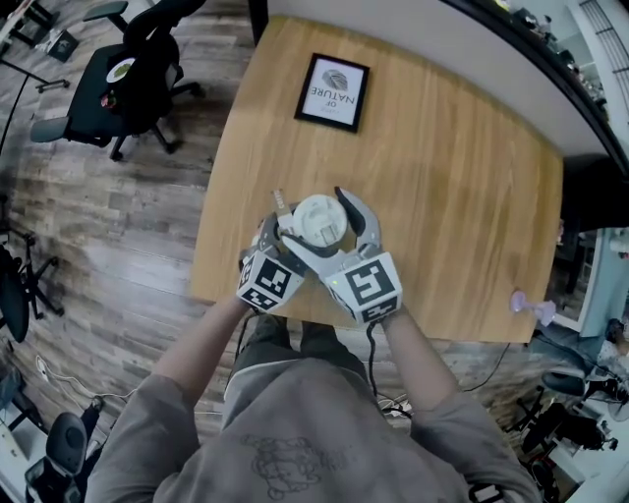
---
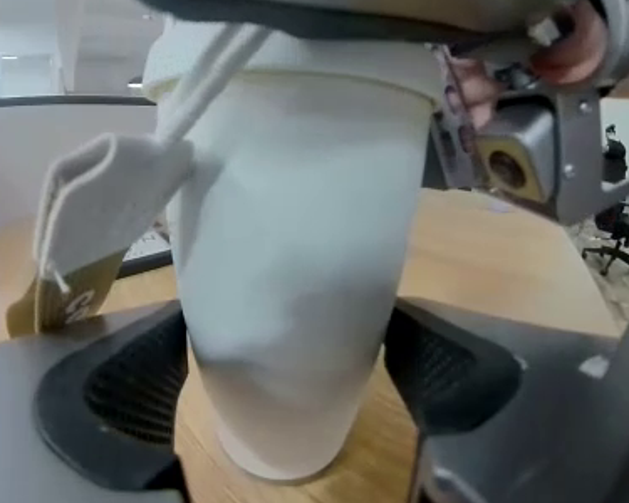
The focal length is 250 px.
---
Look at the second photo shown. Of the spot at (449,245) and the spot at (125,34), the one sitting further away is the spot at (125,34).
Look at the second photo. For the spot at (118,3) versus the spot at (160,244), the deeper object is the spot at (118,3).
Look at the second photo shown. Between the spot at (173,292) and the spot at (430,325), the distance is 26.5 centimeters.
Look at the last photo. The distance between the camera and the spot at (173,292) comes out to 25.5 centimeters.
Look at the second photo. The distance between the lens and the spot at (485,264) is 35.4 centimeters.
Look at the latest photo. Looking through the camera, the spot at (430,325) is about 6.0 centimeters away.
